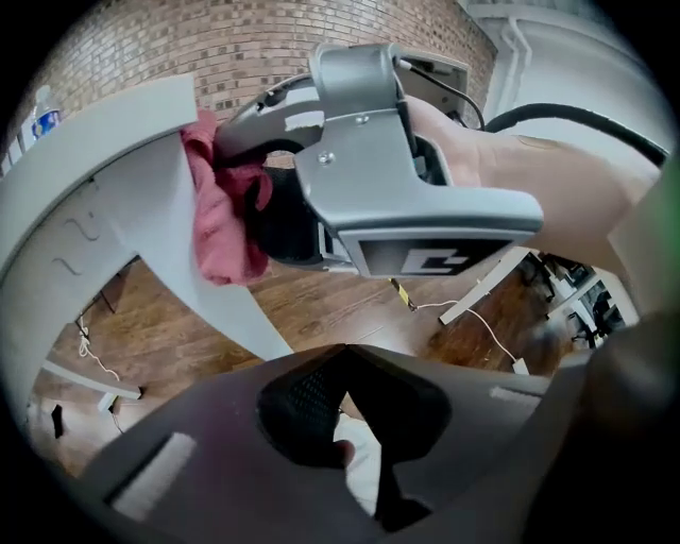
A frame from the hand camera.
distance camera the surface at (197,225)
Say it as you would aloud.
Ten centimetres
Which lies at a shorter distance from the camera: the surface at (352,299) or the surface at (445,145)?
The surface at (445,145)
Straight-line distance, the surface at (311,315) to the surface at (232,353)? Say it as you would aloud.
Forty-two centimetres
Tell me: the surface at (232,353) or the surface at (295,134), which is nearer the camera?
The surface at (295,134)
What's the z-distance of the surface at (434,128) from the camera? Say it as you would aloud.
Six centimetres
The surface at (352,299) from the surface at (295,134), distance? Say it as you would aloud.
Eighty centimetres
